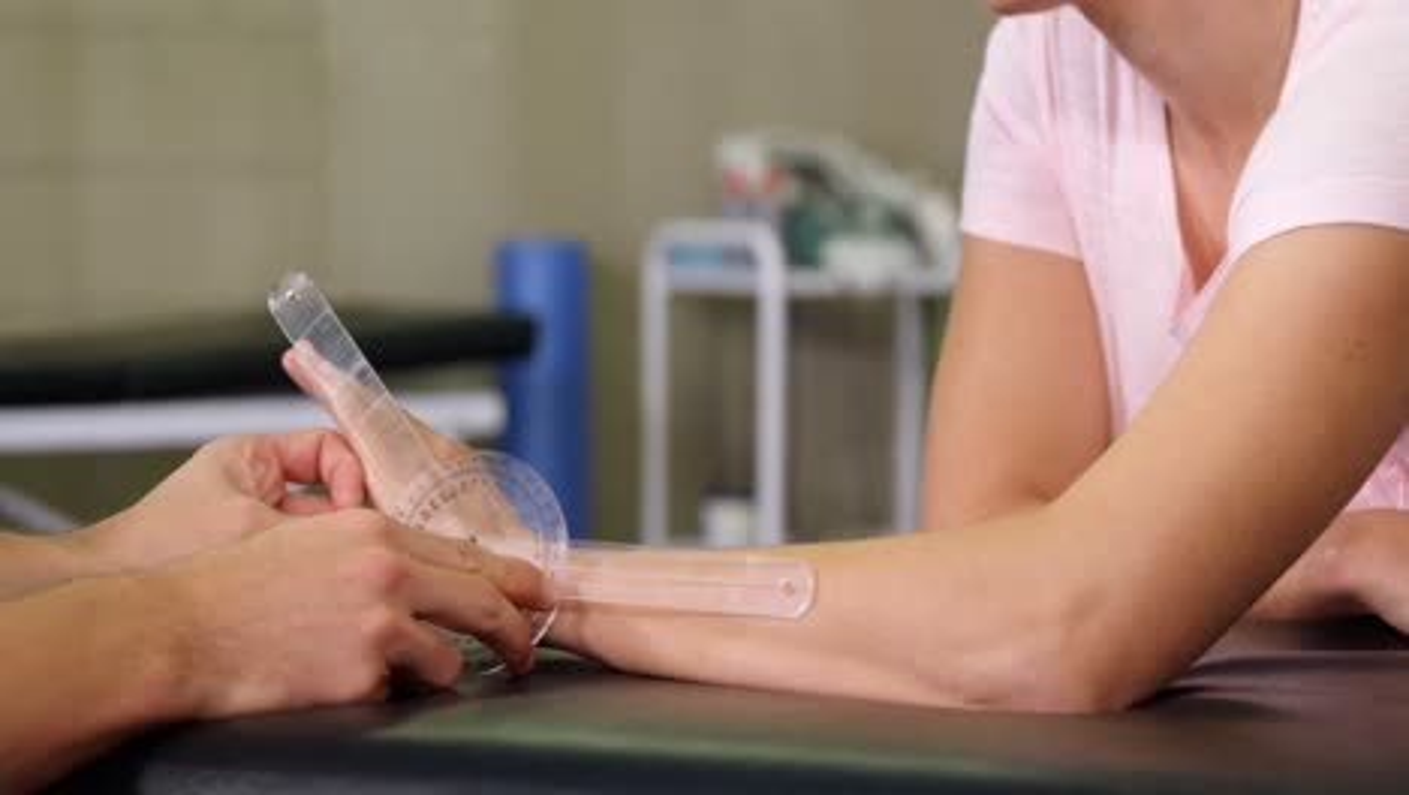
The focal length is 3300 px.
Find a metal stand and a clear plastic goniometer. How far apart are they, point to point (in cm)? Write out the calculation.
Metal stand: at (772, 359), depth ≈ 376.7 cm
Clear plastic goniometer: at (510, 492), depth ≈ 156.7 cm
Offset in the image plane ≈ 19.1 cm
Depth offset = 376.7 − 156.7 = 220.0 cm
Straight-line distance = √(offset in the image plane² + depth offset²) = √(19.1² + 220.0²) = 220.8 cm
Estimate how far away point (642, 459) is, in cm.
424.7
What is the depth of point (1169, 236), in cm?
173.1
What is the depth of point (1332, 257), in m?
1.429
